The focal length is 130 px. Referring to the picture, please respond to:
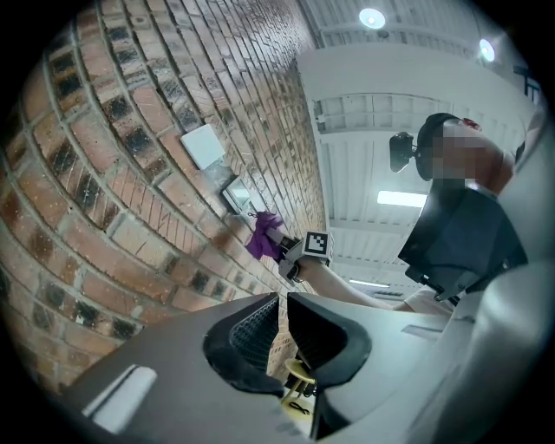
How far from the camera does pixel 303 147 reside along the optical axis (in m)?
0.84

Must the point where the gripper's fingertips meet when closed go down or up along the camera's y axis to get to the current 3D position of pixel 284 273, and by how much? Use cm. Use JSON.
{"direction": "down", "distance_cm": 7.9}

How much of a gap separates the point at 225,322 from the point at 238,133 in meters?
0.46

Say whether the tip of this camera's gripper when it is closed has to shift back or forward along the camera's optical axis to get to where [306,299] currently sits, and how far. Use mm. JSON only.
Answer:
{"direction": "back", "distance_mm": 22}

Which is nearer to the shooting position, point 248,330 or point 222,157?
point 248,330

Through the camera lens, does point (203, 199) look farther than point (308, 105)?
No

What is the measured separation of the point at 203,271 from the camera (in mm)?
299

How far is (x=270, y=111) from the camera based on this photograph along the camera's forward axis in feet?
1.56

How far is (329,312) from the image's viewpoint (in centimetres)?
6.7

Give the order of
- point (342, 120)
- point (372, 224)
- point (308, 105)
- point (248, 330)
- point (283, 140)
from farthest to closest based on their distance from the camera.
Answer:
point (372, 224) > point (342, 120) > point (308, 105) > point (283, 140) > point (248, 330)

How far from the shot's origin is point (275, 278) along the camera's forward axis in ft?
2.09

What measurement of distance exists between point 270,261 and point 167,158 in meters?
0.52

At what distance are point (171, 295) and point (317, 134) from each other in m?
1.55

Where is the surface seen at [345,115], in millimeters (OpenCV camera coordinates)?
(707, -1135, 1080)

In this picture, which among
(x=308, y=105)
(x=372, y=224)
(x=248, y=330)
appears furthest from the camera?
(x=372, y=224)

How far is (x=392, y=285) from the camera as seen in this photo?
2830mm

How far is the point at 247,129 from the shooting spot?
38.2 cm

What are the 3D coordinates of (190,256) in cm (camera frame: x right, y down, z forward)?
(-20.8, 8.1, 26.8)

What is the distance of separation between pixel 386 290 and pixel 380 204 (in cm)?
312.7

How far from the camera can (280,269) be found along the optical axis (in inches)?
13.11

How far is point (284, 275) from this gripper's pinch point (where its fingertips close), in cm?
22.7

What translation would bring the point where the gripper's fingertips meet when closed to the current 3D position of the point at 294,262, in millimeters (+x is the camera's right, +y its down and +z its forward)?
(30, 47, 207)

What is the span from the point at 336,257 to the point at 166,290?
3.35 metres

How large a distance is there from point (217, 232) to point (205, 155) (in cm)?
19.9

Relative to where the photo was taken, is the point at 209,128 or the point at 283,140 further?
the point at 283,140

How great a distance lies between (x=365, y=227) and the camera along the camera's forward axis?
2001mm

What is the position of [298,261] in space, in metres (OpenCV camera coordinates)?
(0.049, 0.099, 0.318)
